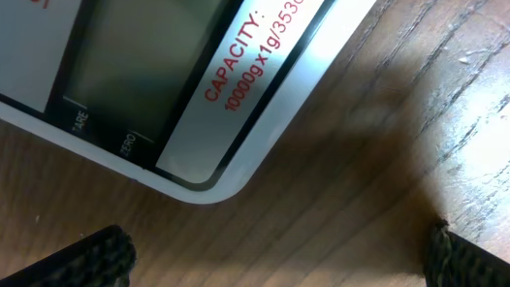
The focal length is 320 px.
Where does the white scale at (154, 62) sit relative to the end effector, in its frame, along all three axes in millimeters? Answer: 24mm to the left / 58mm up / 9mm back.
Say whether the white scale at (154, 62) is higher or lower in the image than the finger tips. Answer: Higher.
